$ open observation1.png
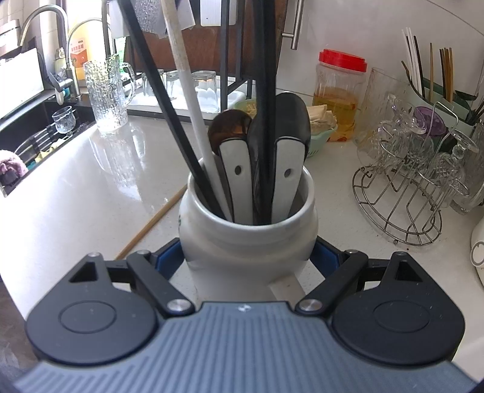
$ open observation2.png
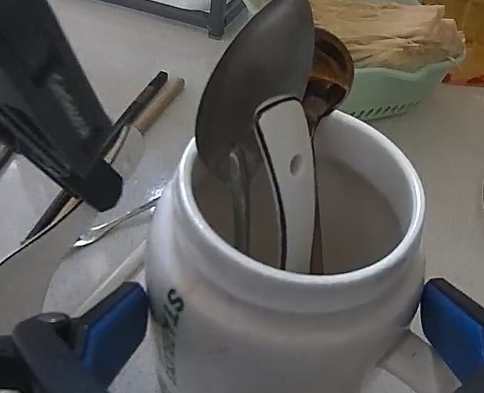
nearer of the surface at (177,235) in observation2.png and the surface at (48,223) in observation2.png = The surface at (177,235) in observation2.png.
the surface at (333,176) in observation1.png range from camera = 12.8 inches.
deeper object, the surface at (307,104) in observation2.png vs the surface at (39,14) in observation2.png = The surface at (307,104) in observation2.png.
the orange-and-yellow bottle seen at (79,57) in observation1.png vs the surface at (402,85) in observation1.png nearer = The surface at (402,85) in observation1.png.
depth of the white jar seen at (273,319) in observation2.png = 4.4 inches.
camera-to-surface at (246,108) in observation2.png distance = 4.7 inches.
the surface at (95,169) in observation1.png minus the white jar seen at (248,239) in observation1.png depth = 8.8 inches.
